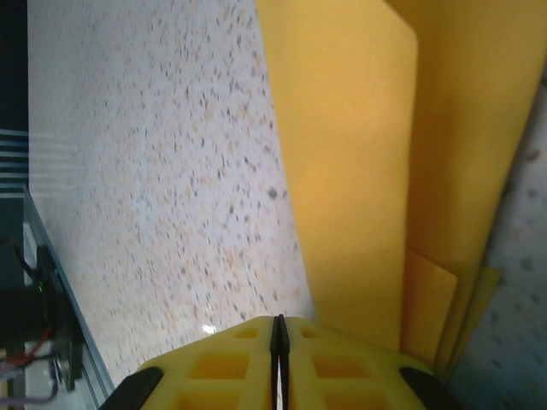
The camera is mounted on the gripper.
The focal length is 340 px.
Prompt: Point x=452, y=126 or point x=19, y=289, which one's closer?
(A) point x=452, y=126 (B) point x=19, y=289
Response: (A) point x=452, y=126

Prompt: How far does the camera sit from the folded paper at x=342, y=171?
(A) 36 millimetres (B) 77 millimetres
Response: (B) 77 millimetres

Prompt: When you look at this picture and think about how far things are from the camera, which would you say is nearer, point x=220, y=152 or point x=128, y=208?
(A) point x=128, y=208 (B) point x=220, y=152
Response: (B) point x=220, y=152

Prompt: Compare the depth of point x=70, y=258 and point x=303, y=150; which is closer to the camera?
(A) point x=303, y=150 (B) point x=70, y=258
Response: (A) point x=303, y=150

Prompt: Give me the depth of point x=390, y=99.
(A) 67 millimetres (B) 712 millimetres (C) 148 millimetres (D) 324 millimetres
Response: (A) 67 millimetres

